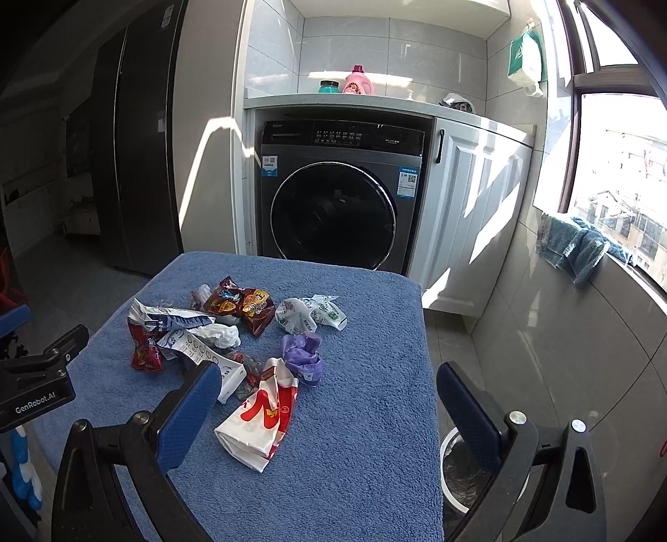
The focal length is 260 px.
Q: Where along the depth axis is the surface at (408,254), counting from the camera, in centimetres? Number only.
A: 98.4
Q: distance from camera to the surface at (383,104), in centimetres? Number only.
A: 69.1
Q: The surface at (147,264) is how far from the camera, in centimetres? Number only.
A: 127.3
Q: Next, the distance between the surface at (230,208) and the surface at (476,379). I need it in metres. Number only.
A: 1.211
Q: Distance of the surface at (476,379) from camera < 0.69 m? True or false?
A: false
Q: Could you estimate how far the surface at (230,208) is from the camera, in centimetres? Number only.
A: 91.7
